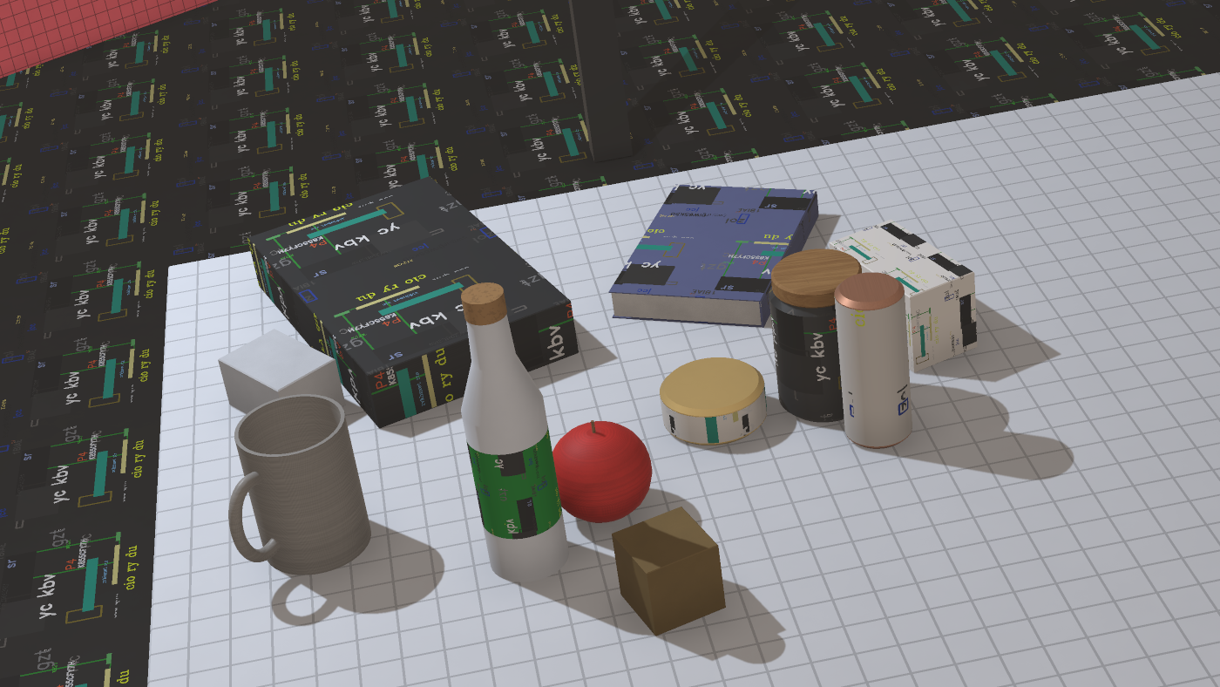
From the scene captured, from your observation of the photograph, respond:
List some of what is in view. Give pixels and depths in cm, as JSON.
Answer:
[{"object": "can", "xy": [713, 401], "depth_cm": 165.8}]

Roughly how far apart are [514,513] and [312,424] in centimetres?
19.8

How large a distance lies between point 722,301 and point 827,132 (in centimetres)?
214.5

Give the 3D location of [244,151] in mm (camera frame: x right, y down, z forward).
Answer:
(-729, -383, 4160)

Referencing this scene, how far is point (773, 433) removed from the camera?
1671mm

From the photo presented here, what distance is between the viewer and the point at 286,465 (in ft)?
5.033

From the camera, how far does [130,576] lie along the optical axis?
2.970 metres

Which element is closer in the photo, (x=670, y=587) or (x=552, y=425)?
(x=670, y=587)

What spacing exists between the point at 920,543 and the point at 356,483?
426 mm

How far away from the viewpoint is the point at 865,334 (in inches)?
62.08

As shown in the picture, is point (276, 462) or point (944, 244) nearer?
point (276, 462)

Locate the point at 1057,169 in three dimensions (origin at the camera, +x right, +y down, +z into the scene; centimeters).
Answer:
(42.8, -16.6, 199.3)

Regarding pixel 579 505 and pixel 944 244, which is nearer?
pixel 579 505

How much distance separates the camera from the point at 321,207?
3.904 metres

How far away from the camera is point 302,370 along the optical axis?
1753mm

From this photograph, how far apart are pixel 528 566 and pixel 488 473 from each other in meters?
0.085

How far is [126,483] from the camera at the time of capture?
317.9 cm

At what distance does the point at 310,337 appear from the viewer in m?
1.866
